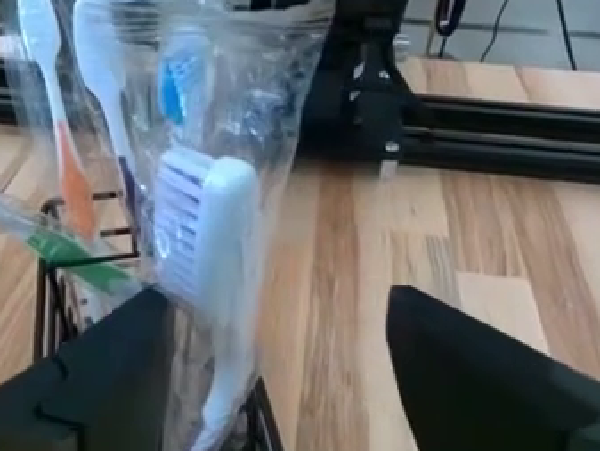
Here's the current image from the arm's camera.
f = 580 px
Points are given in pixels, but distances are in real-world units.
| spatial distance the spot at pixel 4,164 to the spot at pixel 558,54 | 253cm |
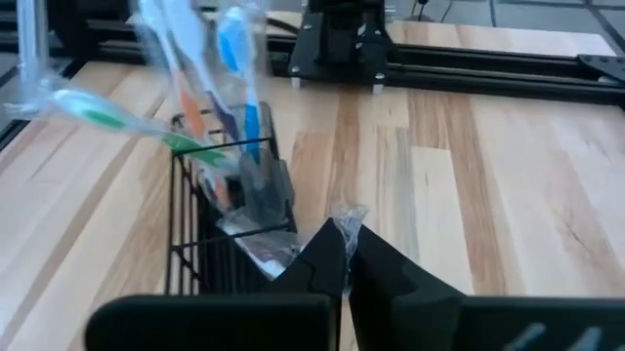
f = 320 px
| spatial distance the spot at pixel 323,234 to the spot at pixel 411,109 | 34cm |
